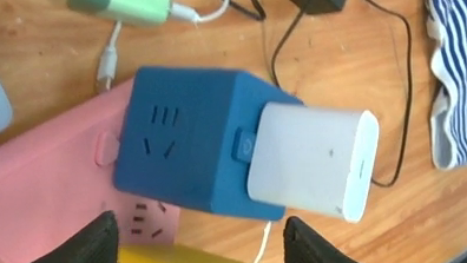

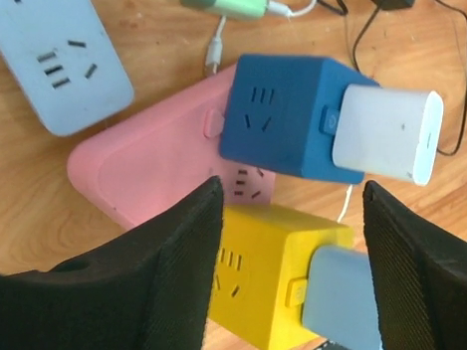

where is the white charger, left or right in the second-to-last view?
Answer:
Right
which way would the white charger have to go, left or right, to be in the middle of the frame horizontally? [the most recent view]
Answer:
Left
